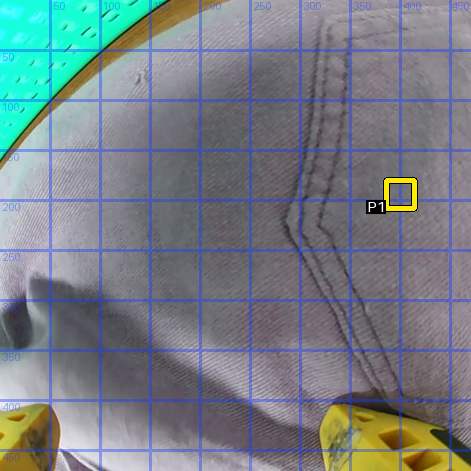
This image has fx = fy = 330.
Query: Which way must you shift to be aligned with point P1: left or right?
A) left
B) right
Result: B
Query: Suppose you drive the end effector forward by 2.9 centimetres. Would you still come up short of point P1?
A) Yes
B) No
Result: B
